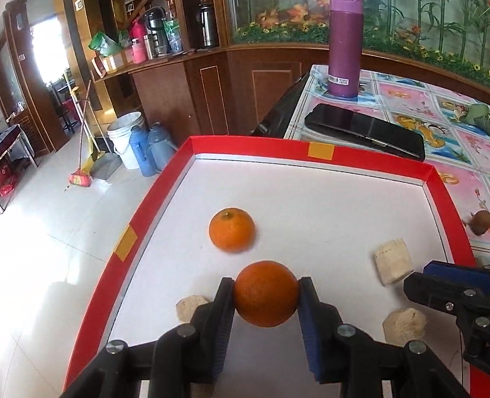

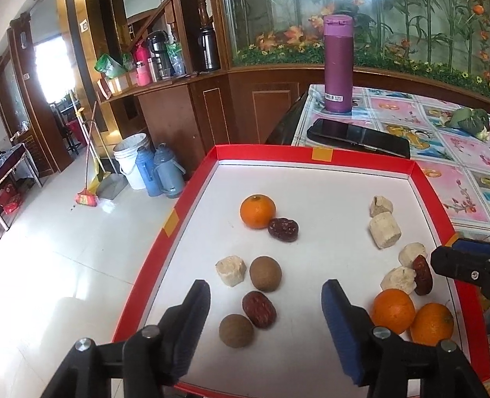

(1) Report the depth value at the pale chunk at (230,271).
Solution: 169 mm
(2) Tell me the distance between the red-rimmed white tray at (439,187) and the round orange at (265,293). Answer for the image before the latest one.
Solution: 200 mm
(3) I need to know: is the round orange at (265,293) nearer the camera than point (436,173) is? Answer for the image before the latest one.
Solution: Yes
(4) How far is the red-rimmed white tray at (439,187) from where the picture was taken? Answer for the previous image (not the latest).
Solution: 176 mm
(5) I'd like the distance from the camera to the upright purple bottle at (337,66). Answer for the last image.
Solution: 410 mm
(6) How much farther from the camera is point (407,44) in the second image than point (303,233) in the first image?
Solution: 734 mm
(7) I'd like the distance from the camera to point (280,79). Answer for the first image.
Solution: 1203 mm
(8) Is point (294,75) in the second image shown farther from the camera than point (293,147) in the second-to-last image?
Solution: Yes
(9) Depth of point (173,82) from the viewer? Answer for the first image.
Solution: 1243 mm
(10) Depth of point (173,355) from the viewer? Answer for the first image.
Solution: 61 mm
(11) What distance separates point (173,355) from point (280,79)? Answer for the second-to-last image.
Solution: 1359 mm
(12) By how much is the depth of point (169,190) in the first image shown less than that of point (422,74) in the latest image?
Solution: 728 mm
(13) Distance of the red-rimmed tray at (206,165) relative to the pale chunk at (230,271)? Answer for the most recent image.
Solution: 145 mm
